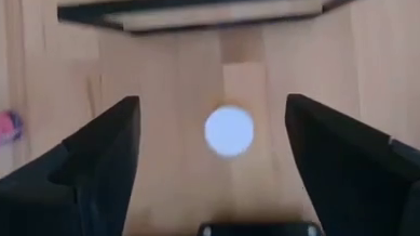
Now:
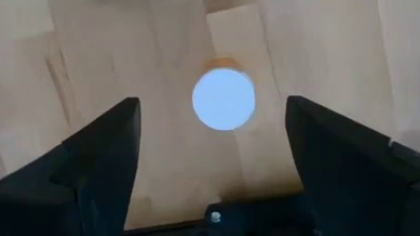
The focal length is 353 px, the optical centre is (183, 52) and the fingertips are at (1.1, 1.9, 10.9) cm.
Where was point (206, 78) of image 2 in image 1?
[216, 114]
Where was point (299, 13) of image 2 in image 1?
[295, 74]
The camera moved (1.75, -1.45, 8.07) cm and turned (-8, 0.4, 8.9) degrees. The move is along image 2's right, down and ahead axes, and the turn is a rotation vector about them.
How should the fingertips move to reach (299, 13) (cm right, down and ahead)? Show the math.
In image 1: (295, 74)
Lens distortion: small
Without the rotation = (295, 74) rotated by (8, -0.4, -8.9) degrees = (291, 7)
Shift in x = 291 − 299 = -8 px, too small to triangulate
Depth ≈ 30.4 cm
Right of the camera = (x − centre x) × depth ÷ focal length = (299 − 183) × 30.4 ÷ 353 = 10.0 cm
Down from the camera = (y − centre y) × depth ÷ focal length = (13 − 52) × 30.4 ÷ 353 = -3.4 cm
Offset = (right, down, depth) − fingertips = (10.0, -3.4, 30.4) − (1.1, 1.9, 10.9) = (8.9, -5.3, 19.5) cm
Is that point where the fingertips would close? no
